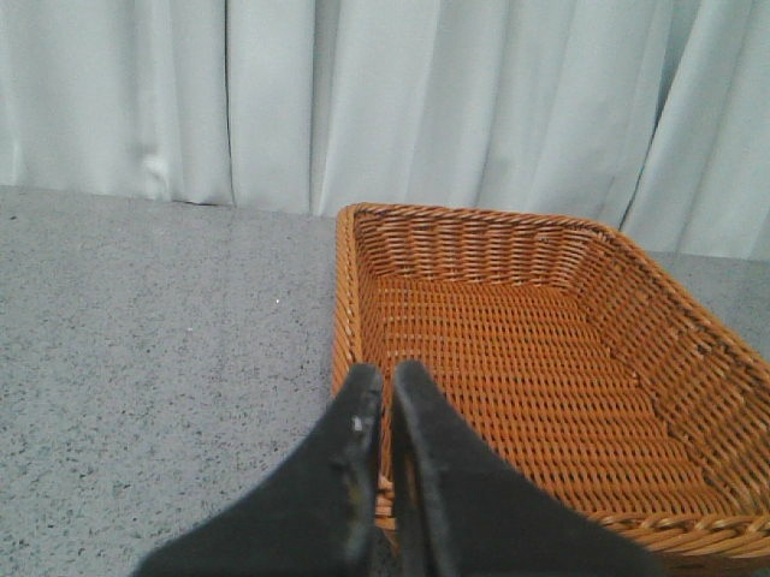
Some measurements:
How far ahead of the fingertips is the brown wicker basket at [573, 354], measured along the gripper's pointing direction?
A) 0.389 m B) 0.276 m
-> B)
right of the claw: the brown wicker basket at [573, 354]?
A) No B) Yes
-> B)
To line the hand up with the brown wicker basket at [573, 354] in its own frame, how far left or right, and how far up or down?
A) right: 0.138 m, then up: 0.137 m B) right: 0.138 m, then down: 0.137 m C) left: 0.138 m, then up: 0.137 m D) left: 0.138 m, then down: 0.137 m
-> B)
